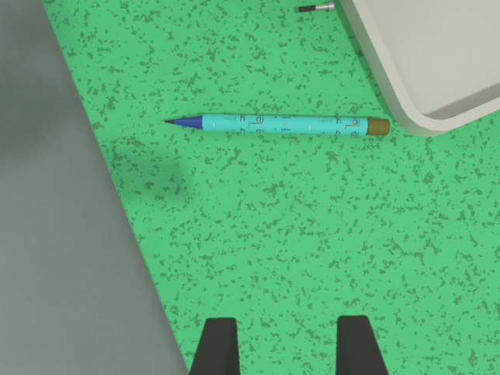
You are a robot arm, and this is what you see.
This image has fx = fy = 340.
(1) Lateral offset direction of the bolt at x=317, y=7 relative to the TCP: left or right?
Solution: Right, no doubt.
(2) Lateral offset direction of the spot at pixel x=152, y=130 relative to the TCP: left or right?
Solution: Left, no doubt.
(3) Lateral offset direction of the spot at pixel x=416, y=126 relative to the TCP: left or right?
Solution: Right, no doubt.
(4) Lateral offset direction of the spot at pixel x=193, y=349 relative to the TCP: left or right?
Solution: Left, no doubt.
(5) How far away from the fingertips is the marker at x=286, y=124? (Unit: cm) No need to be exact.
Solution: I'd put it at 16 centimeters.
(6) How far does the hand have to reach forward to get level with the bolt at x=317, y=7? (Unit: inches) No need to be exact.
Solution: 7 inches along the approach axis.
